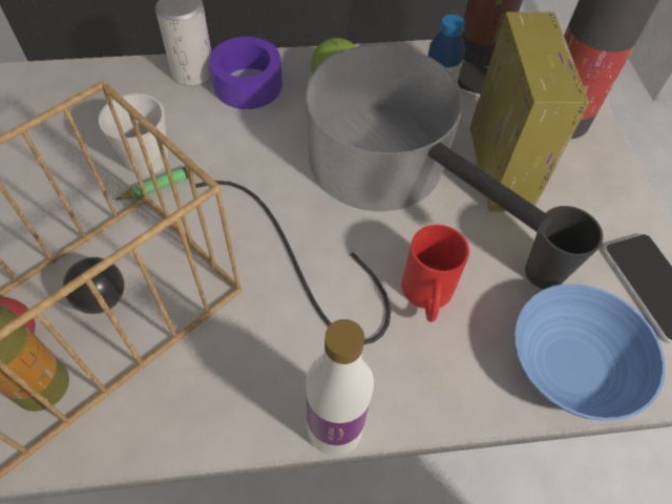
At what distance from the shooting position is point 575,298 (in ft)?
2.272

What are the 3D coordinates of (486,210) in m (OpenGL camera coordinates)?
(0.205, 0.056, -0.802)

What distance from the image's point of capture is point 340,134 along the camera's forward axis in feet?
2.836

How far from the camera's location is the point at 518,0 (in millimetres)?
875

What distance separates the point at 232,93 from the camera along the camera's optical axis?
870 millimetres

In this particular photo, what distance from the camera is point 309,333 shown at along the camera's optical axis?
69.3 cm

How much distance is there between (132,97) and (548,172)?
0.548 meters

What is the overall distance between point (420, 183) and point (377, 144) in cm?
12.3

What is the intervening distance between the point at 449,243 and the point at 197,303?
31.1 centimetres

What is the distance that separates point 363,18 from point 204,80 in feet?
1.477

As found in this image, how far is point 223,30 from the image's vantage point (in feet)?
3.923

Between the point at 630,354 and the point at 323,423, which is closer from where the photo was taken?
the point at 323,423

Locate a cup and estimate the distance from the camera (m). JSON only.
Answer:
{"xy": [568, 237], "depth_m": 0.721}

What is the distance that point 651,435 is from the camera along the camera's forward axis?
153.2cm

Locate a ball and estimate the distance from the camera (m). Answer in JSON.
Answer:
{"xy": [103, 281], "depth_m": 0.655}

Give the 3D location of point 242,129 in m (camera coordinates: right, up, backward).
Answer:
(-0.139, 0.180, -0.869)

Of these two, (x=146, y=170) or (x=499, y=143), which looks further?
(x=146, y=170)

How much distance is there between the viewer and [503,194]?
645 millimetres

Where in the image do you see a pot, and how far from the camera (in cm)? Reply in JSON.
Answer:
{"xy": [393, 119], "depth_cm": 88.5}
